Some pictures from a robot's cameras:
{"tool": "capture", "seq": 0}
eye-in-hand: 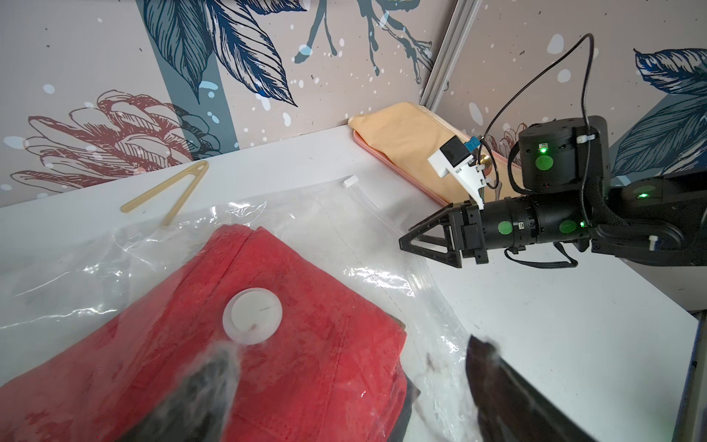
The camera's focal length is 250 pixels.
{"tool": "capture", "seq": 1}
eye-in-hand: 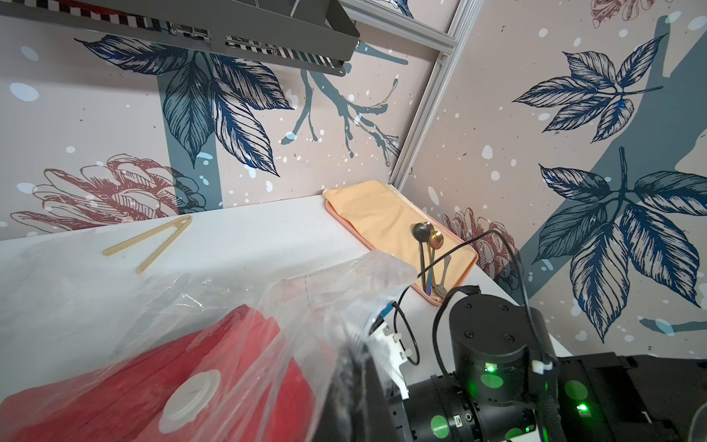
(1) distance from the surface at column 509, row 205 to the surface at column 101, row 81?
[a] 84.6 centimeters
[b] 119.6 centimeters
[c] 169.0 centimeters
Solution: [a]
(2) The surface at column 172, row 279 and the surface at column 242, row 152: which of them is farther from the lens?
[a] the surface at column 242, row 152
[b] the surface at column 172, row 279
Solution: [a]
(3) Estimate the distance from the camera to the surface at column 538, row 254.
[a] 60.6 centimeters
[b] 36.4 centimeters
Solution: [a]
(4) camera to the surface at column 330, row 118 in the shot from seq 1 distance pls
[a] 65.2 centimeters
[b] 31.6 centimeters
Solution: [a]
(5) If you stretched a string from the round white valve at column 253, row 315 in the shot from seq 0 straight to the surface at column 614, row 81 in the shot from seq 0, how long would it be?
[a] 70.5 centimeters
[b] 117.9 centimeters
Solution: [a]
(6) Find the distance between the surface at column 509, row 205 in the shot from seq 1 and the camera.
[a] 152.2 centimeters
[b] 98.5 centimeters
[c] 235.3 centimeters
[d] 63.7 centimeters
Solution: [d]
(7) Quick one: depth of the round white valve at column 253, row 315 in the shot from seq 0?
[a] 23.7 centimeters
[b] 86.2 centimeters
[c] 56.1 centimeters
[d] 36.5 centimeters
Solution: [a]
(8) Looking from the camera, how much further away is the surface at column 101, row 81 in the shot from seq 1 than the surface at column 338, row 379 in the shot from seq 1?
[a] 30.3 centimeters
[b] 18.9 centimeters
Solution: [a]
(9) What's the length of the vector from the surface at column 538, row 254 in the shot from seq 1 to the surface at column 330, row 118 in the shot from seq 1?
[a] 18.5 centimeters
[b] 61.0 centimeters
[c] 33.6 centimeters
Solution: [b]
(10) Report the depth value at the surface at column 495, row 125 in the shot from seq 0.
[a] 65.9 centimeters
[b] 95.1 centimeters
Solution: [a]
